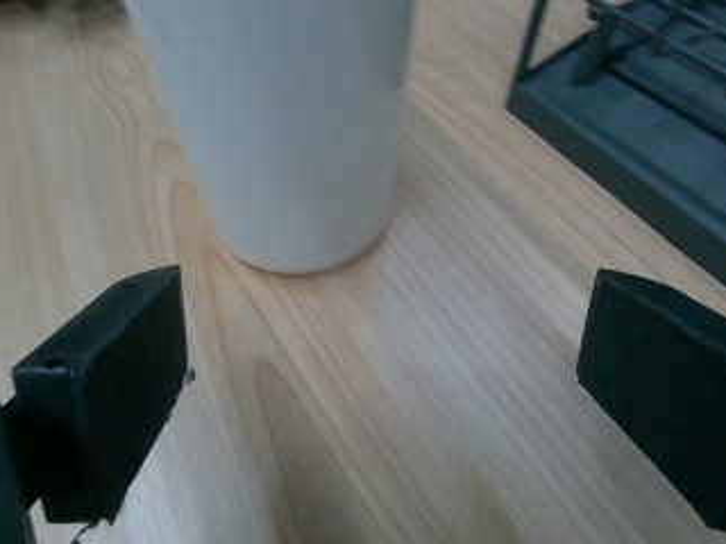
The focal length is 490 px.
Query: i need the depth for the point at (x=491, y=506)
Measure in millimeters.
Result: About 124 millimeters.
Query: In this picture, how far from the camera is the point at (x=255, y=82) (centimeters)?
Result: About 11 centimeters.
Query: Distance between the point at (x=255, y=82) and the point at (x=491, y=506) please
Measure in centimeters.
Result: About 12 centimeters.
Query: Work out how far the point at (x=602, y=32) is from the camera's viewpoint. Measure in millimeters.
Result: About 185 millimeters.
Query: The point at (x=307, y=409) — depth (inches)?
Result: About 5 inches.
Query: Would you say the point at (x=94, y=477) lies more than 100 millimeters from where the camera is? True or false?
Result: False.
